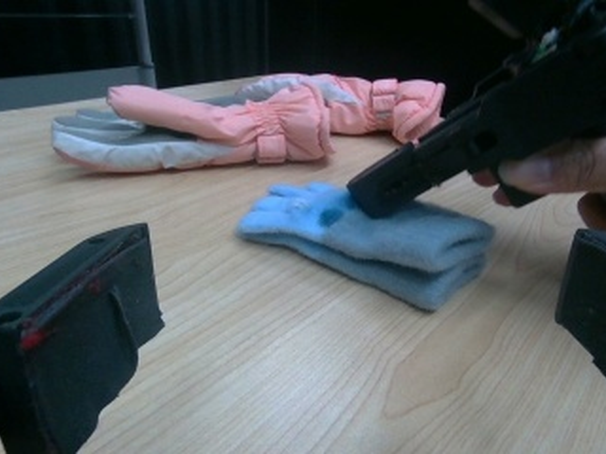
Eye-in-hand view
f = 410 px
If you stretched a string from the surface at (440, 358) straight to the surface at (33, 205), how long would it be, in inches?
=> 10.1in.
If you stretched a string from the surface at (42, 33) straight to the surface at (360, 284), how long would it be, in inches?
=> 64.7in.
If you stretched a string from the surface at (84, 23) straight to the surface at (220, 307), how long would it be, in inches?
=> 63.8in.
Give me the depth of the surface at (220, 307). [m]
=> 0.192m.
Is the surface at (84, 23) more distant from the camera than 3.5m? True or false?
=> False.
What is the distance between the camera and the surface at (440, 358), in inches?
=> 6.7in.
